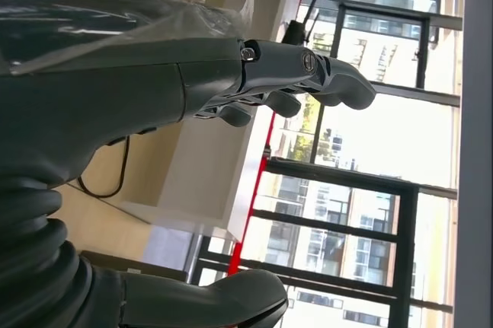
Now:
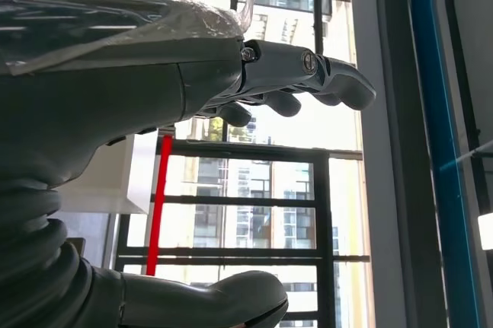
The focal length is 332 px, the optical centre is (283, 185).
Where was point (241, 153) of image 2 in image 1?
[327, 176]
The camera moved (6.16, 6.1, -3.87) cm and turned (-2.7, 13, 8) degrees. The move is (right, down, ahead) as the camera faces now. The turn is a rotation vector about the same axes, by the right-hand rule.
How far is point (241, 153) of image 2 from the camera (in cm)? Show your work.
Match in image 1: (327, 176)
Lens distortion: small
Without the rotation = (327, 176) rotated by (2.7, -13, -8) degrees = (249, 160)
Shift in x = 249 - 241 = 8 px, too small to triangulate
Depth ≈ 346.8 cm
